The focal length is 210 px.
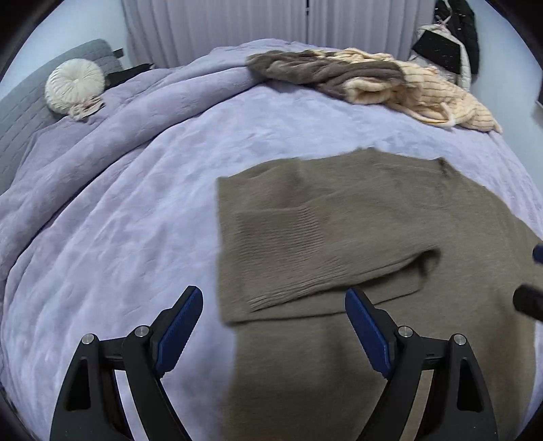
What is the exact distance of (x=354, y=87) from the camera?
0.325 metres

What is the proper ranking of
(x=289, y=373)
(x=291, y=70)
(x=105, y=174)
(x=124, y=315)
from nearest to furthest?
(x=289, y=373), (x=124, y=315), (x=105, y=174), (x=291, y=70)

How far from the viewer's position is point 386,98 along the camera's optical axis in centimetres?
34.8

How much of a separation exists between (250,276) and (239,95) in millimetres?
434

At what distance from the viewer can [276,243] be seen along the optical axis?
18.9cm

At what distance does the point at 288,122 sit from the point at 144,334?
1.098 feet

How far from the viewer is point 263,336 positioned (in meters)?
0.146

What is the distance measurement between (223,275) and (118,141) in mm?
323

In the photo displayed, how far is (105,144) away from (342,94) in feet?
1.532

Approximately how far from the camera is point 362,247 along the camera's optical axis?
0.183 metres

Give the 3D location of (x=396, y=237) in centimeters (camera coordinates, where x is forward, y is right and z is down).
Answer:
(18.6, 12.6, 0.7)

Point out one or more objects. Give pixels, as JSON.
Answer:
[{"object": "grey headboard", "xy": [20, 112]}]

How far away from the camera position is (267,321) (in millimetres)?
152

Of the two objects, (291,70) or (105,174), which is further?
(291,70)

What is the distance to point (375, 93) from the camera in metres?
0.340

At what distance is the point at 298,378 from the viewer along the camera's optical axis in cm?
12.6

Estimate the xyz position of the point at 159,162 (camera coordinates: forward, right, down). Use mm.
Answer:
(265, -168, -100)

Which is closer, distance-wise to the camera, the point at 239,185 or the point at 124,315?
the point at 124,315
